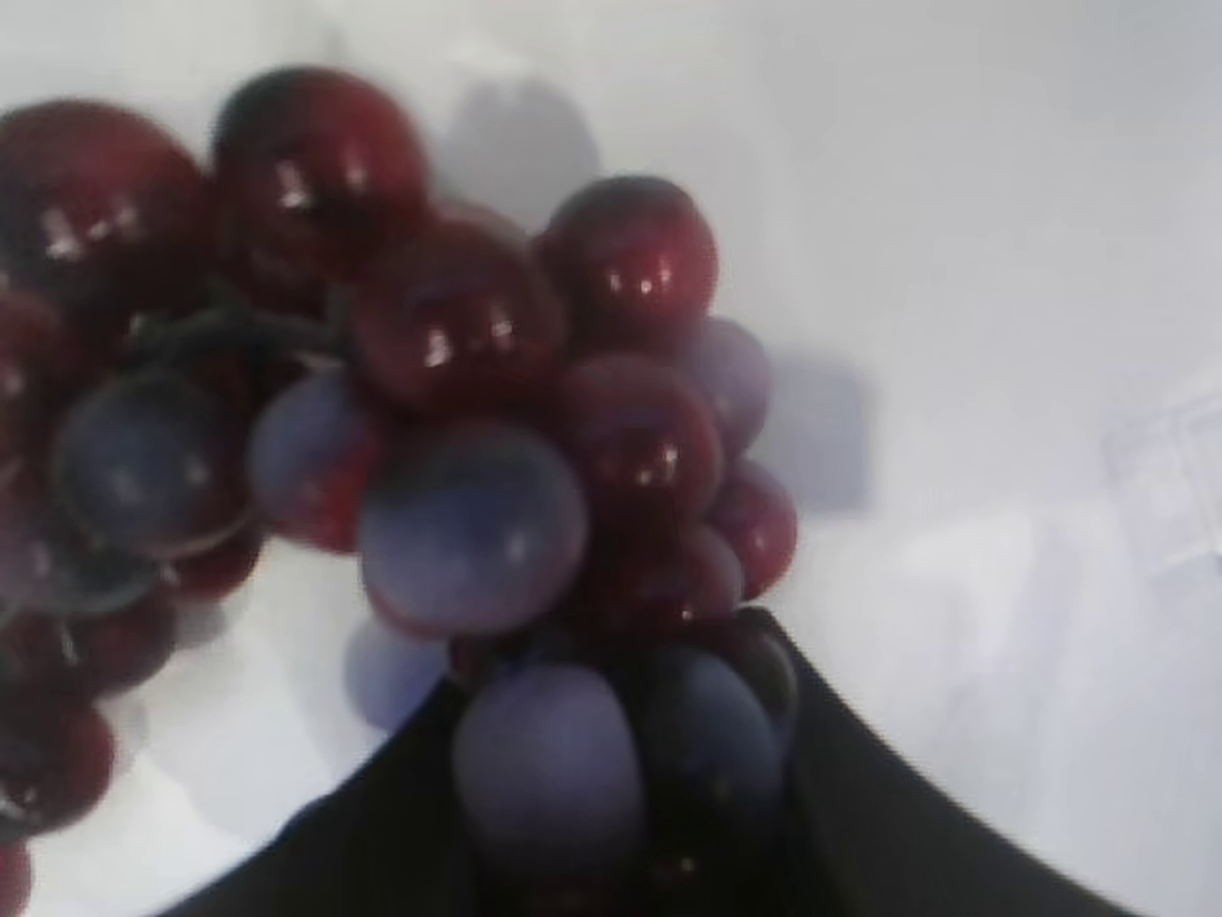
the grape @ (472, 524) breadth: 2 cm
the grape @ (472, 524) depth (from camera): 7 cm
